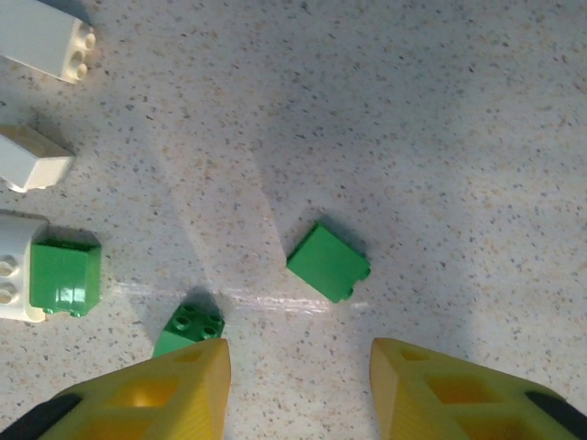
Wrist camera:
Taking depth into account, what's the distance between the surface at [67, 287] and the green brick at pixel [329, 262]? No need to be exact.
Answer: Roughly 15 cm
The green brick at pixel [329, 262] or the surface at [468, 374], farther from camera?
Answer: The green brick at pixel [329, 262]
Depth to the surface at [409, 290], please. No need to be exact.
Answer: Roughly 23 cm
